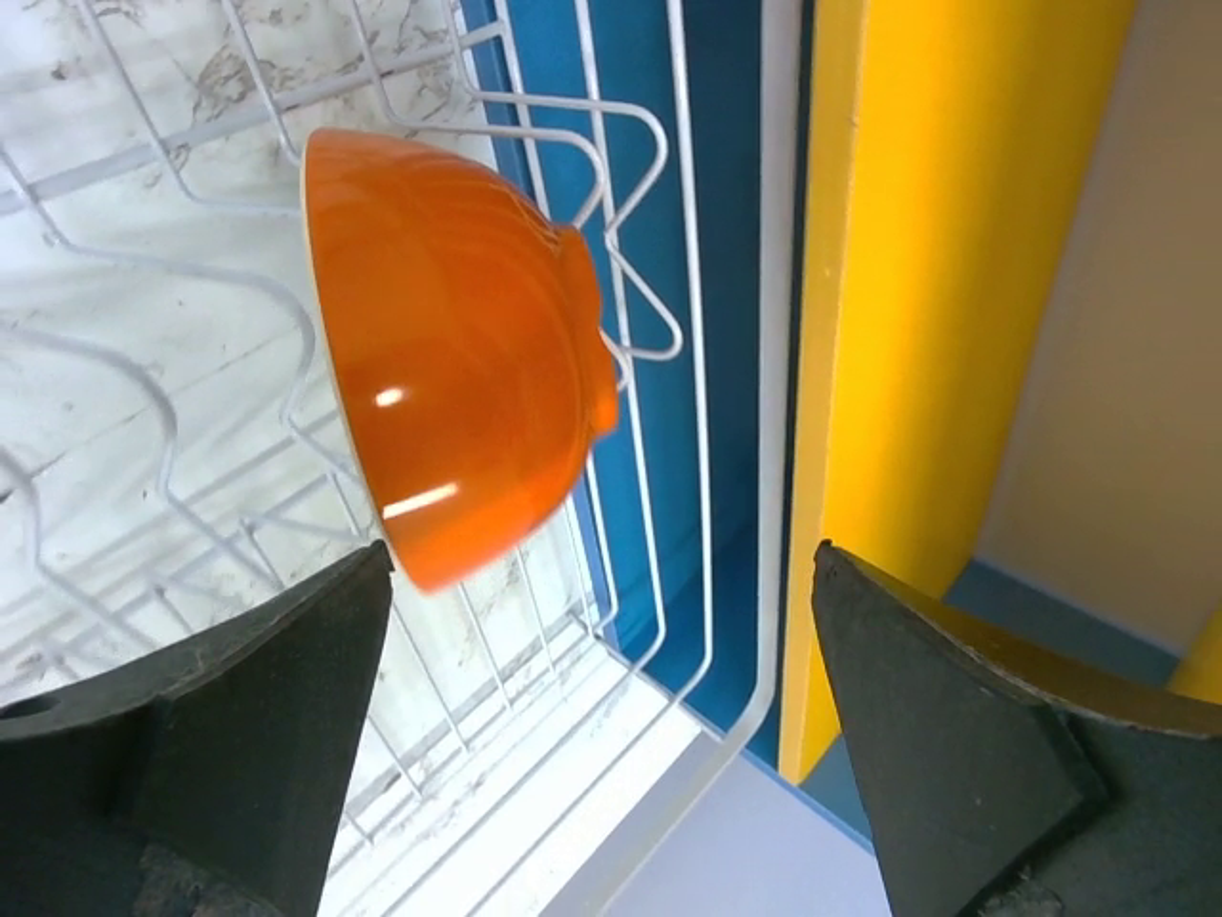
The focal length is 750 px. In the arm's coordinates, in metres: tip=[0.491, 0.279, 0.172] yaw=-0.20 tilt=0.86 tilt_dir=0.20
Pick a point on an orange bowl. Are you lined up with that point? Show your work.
Orange bowl: at (472, 367)
Going straight down, the gripper lands at: (251, 354)
Error right in the image ≈ -0.005 m, after correcting for the viewing angle (in raw pixels, the point is right of the landing spot)
Error up in the image ≈ 0.037 m
Image right, in the arm's axes = (cos(yaw), sin(yaw)) = (cos(-0.20), sin(-0.20)) = (0.980, -0.199)
Image up, in the arm's axes = (-sin(yaw), cos(yaw)) = (0.199, 0.980)
Move = error right × image right + error up × image up = -0.005 × (0.980, -0.199) + 0.037 × (0.199, 0.980) = (0.002, 0.037) m
Target = tip + move = (0.491, 0.279) + (0.002, 0.037) = (0.493, 0.316) m
Length of the move = √(0.002² + 0.037²) = 0.037 m
Lined up (within 0.02 m)? 0.037 ≥ 0.02, so no
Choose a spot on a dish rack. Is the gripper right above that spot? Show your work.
Dish rack: at (180, 469)
Going straight down, the gripper lands at: (251, 354)
Error right in the image ≈ -0.031 m
Error up in the image ≈ -0.030 m
Image right, in the arm's axes = (cos(yaw), sin(yaw)) = (cos(-0.20), sin(-0.20)) = (0.980, -0.199)
Image up, in the arm's axes = (-sin(yaw), cos(yaw)) = (0.199, 0.980)
Move = error right × image right + error up × image up = -0.031 × (0.980, -0.199) + (-0.030) × (0.199, 0.980) = (-0.036, -0.023) m
Target = tip + move = (0.491, 0.279) + (-0.036, -0.023) = (0.455, 0.256) m
Length of the move = √((-0.036)² + (-0.023)²) = 0.043 m
Lined up (within 0.02 m)? 0.043 ≥ 0.02, so no
